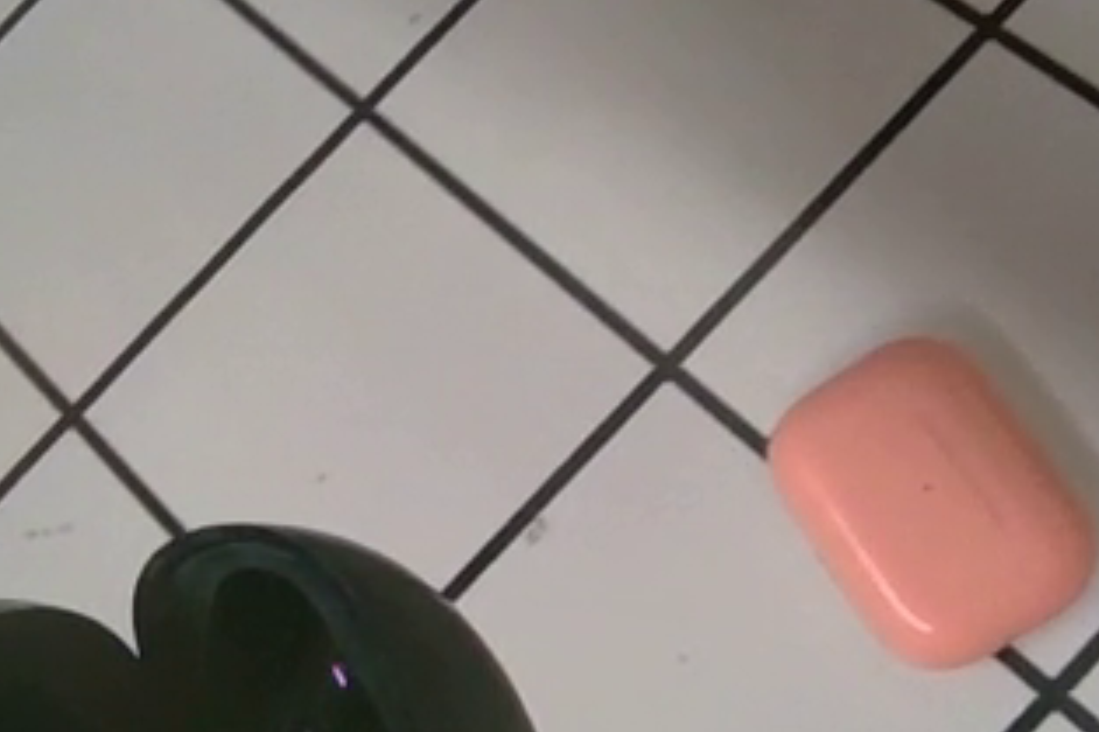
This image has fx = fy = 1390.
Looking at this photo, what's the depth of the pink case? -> 250mm
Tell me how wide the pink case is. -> 42mm
